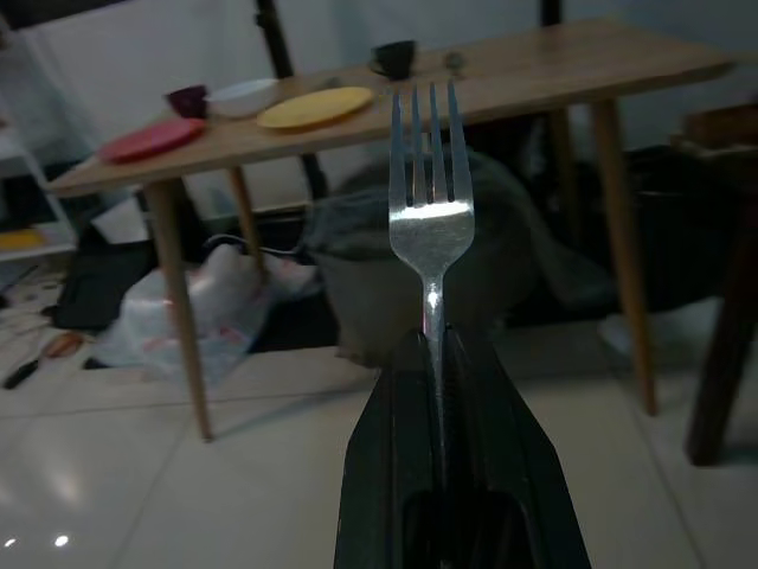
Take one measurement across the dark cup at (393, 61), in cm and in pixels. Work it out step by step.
True size ≈ 8.2 cm
Edges: (372, 61), (413, 61)
Apparent size = 413 − 372 = 41 px
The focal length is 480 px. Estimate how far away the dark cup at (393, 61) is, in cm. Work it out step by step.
Distance = focal length × true size / apparent size = 480 × 8.2 / 41 = 96.0 cm
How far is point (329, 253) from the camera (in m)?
1.046
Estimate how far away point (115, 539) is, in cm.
95.4
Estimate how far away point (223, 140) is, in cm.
84.2
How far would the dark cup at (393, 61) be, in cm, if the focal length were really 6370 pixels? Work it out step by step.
Distance = focal length × true size / apparent size = 6370 × 8.2 / 41 = 1274.0 cm
